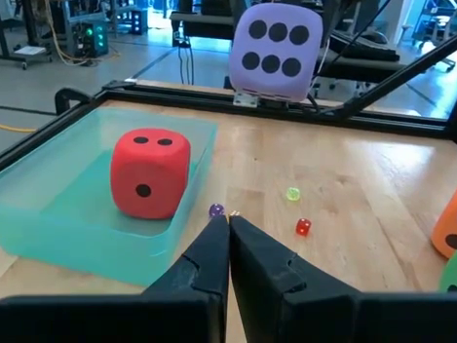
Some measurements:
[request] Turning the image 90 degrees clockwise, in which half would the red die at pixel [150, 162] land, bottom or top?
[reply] top
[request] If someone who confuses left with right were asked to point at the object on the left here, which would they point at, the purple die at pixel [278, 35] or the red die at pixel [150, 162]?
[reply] the purple die
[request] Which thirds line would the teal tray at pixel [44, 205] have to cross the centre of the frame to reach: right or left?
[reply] right
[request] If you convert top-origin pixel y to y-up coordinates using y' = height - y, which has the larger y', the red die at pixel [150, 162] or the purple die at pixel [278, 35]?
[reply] the purple die
